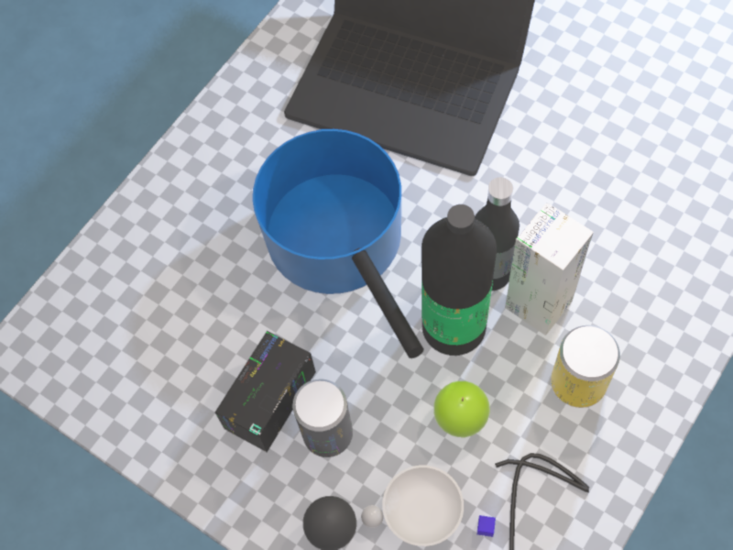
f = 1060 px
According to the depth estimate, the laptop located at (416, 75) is 1.62m from the camera.
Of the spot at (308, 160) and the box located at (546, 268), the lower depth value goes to the box located at (546, 268).
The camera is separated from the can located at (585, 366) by 1.30m.
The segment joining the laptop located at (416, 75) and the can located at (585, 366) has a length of 0.56m.
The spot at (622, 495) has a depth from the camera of 1.34m.
